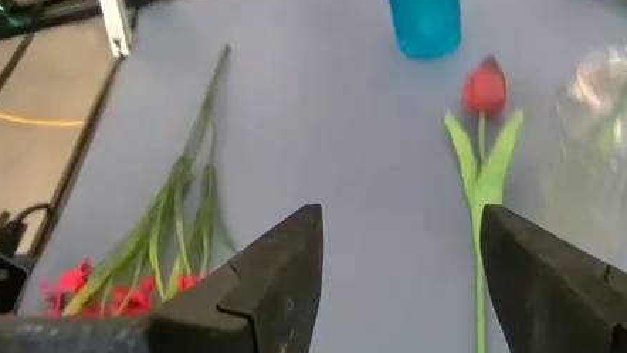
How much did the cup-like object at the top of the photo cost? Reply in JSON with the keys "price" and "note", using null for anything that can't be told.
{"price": null, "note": "The price can't be told from the photo."}

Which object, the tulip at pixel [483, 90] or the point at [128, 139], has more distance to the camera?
point at [128, 139]

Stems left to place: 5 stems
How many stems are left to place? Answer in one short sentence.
There are 5 stems left to place.

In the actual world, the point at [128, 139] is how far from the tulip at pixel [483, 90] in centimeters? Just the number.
34.0

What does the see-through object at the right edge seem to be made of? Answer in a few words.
Clear plastic or glass

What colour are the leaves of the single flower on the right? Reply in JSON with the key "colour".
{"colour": "green"}

